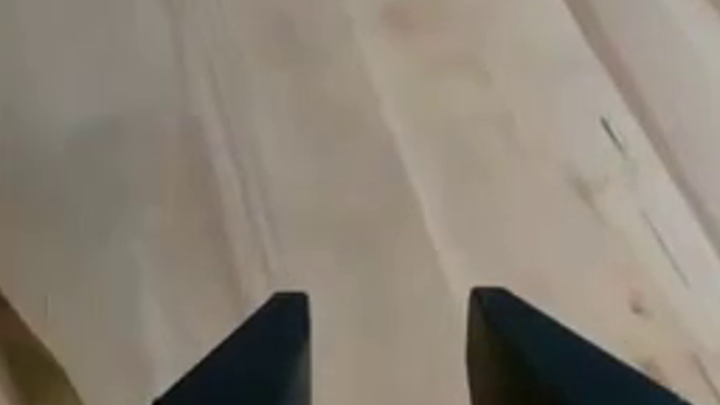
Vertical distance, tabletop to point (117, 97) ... 0 cm
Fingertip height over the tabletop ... 14 cm
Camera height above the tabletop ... 23 cm
